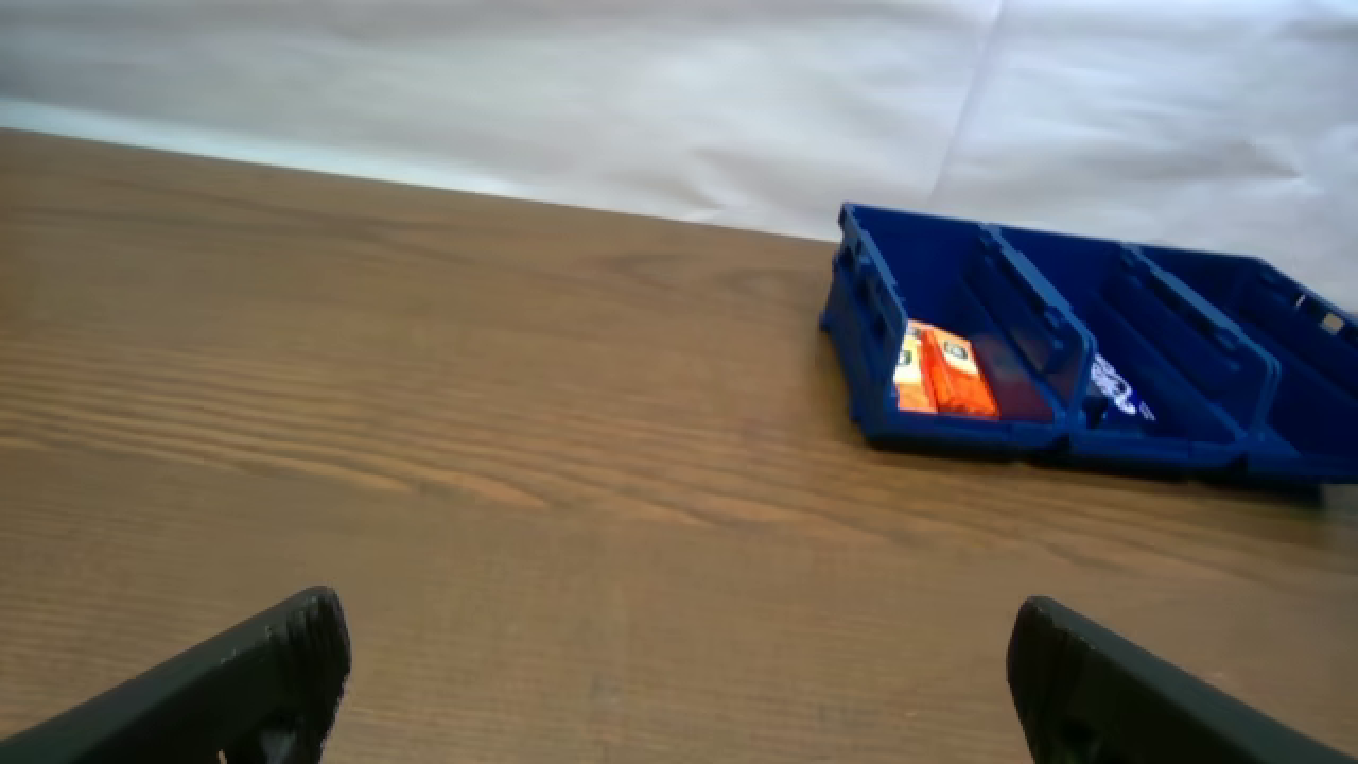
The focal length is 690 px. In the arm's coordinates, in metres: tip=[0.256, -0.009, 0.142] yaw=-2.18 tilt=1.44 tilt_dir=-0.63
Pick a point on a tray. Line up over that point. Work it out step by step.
Tray: pixel (1064, 349)
Spot straight below the gripper: below the image
Offset right in the image ≈ 0.204 m
Offset up in the image ≈ 0.257 m
Image right, in the arm's axes = (cos(yaw), sin(yaw)) = (cos(-2.18), sin(-2.18)) = (-0.572, -0.820)
Image up, in the arm's axes = (-sin(yaw), cos(yaw)) = (0.820, -0.572)
Move = offset right × image right + offset up × image up = 0.204 × (-0.572, -0.820) + 0.257 × (0.820, -0.572) = (0.094, -0.314) m
New position = tip + move = (0.256, -0.009) + (0.094, -0.314) = (0.350, -0.323) m
Distance to move = √(0.094² + (-0.314)²) = 0.328 m
Lined up before the move (within 0.02 m)? 0.328 ≥ 0.02, so no
